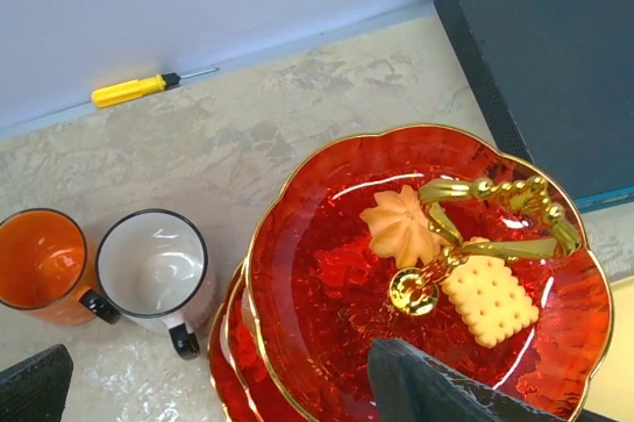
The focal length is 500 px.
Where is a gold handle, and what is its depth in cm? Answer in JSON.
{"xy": [498, 200], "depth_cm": 23.4}
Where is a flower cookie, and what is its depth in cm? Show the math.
Location: (403, 224)
Endpoints: (376, 193), (418, 261)
Span in the image = √((418 - 376)² + (261 - 193)²) = 80 px
True span ≈ 3.8 cm
Depth = focal length · true span / span in the image = 500 · 3.8 / 80 = 23.8 cm
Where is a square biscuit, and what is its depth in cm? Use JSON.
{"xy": [490, 298], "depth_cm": 22.8}
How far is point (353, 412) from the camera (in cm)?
21.2
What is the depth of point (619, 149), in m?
0.458
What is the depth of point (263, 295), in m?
0.223
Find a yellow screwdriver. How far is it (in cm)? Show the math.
Location: (132, 88)
Endpoints: (91, 100), (218, 67)
Span in the image = √((218 - 91)² + (100 - 67)²) = 131 px
True span ≈ 14.6 cm
Depth = focal length · true span / span in the image = 500 · 14.6 / 131 = 55.7 cm
